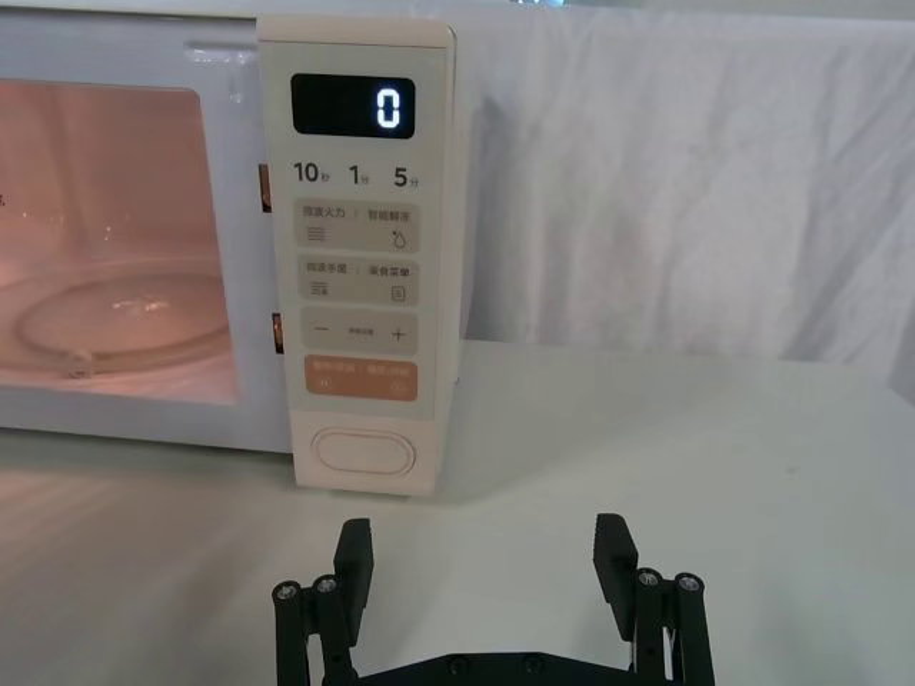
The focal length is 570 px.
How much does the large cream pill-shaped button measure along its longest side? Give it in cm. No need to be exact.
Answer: 6
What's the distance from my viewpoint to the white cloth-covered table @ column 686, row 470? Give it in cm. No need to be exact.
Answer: 38
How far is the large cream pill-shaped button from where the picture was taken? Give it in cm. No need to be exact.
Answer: 31
